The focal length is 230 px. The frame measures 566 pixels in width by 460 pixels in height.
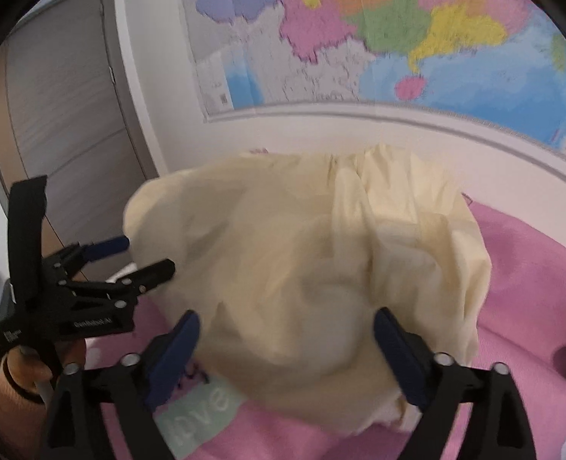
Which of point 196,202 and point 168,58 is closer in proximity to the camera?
point 196,202

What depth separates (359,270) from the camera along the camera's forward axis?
0.384 feet

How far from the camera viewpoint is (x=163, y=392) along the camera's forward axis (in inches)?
2.29

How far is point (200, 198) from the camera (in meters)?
0.23

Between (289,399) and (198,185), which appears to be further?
(198,185)

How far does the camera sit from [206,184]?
0.823ft

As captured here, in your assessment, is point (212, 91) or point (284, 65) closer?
point (284, 65)

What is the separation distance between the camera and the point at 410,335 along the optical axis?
7.6 centimetres

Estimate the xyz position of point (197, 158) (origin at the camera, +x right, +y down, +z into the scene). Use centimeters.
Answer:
(-26.5, -22.6, 67.4)

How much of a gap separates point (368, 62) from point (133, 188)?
1.19m

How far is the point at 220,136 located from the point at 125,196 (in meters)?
0.82

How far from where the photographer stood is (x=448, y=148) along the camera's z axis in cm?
18.3

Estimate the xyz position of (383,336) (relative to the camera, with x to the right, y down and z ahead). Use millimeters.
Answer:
(44, 46, 88)

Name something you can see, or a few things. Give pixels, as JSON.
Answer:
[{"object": "grey door", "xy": [63, 111]}]

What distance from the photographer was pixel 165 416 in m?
0.14

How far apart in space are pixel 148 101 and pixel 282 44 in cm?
85.4

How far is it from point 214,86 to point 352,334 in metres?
0.51

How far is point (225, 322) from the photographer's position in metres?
0.13
